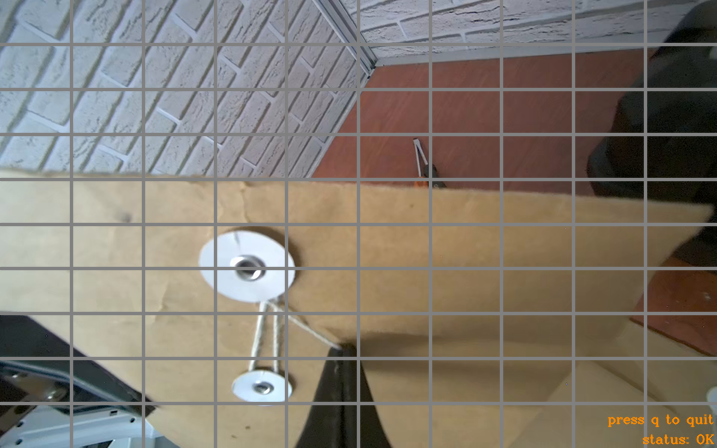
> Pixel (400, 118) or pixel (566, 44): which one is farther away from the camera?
pixel (400, 118)
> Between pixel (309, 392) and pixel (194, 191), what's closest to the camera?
pixel (194, 191)
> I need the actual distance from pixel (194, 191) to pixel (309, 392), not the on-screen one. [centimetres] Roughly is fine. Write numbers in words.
nine centimetres
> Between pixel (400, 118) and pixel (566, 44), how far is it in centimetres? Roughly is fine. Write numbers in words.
twenty-six centimetres
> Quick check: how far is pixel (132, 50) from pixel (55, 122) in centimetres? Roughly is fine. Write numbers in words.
seventeen centimetres
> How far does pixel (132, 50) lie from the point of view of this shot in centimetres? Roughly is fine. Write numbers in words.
forty-four centimetres
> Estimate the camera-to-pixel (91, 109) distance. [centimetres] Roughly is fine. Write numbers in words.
forty-four centimetres
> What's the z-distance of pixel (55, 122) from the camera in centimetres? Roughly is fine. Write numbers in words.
forty-two centimetres
